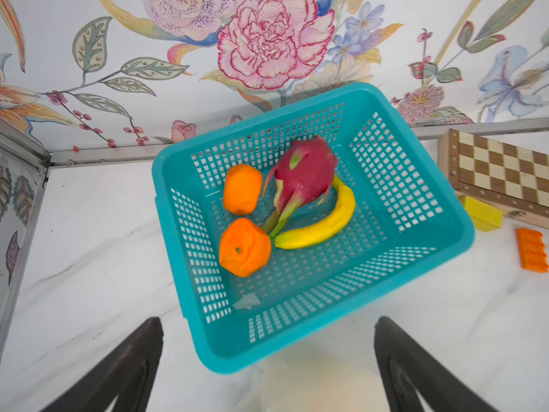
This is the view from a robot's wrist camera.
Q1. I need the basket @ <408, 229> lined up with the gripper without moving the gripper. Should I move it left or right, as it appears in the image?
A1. left

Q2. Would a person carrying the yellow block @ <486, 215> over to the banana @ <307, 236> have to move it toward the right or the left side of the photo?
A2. left

